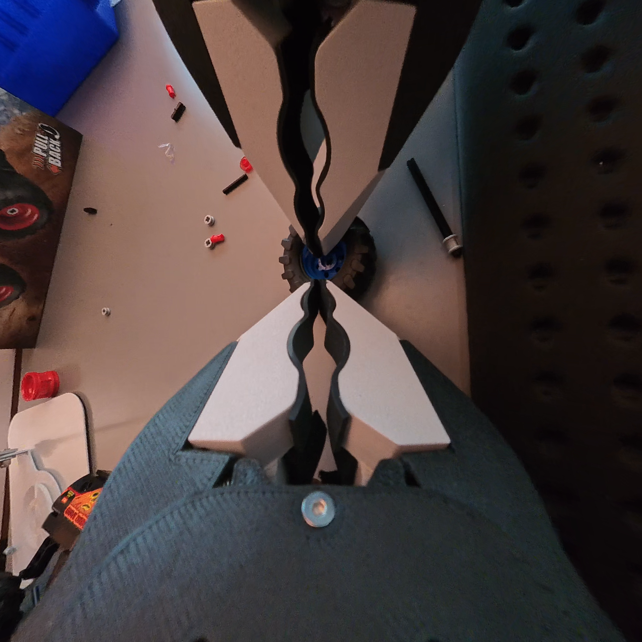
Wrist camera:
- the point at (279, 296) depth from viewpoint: 7 in
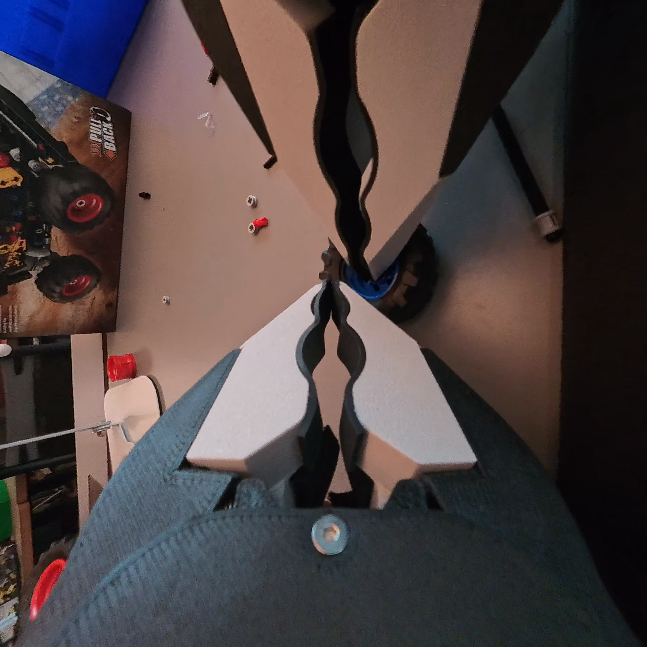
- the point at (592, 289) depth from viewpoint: 4 in
